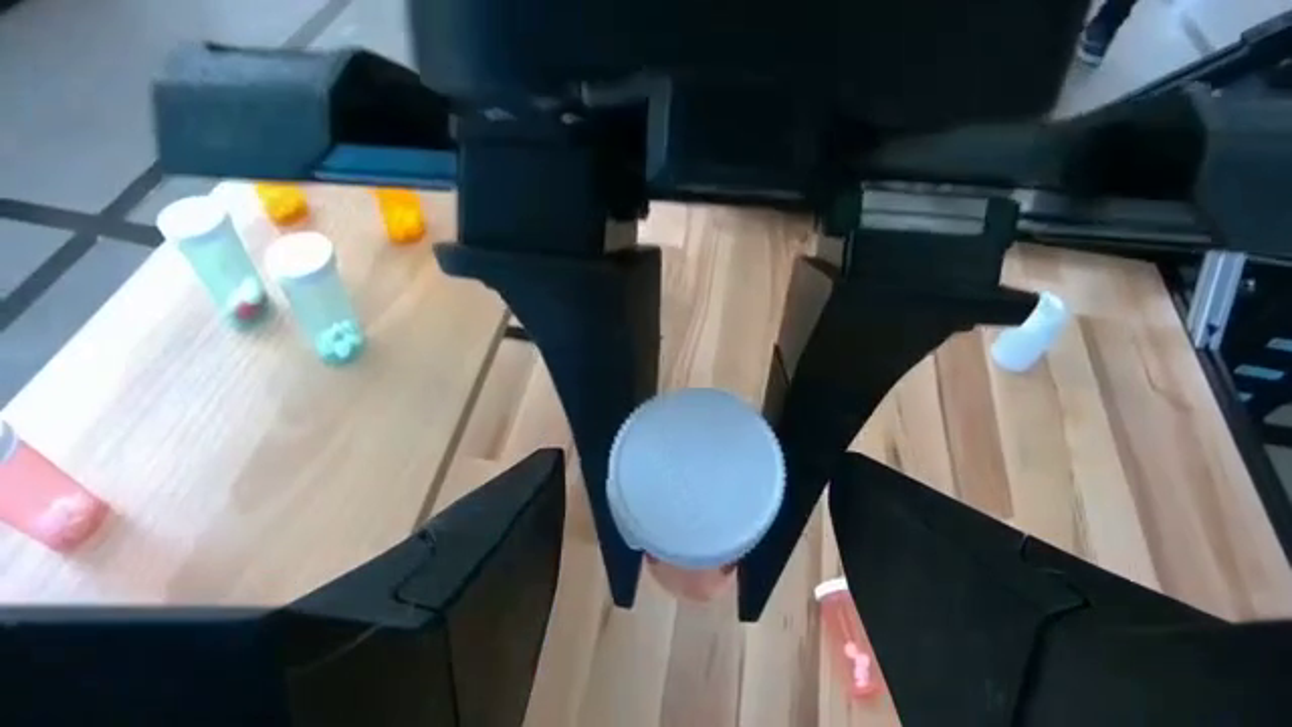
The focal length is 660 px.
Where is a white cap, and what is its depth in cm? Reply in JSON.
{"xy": [697, 461], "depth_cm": 9.2}
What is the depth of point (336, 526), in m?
0.26
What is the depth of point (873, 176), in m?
0.10
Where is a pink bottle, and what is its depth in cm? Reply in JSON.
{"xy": [51, 507], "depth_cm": 24.0}
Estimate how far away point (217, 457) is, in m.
0.28
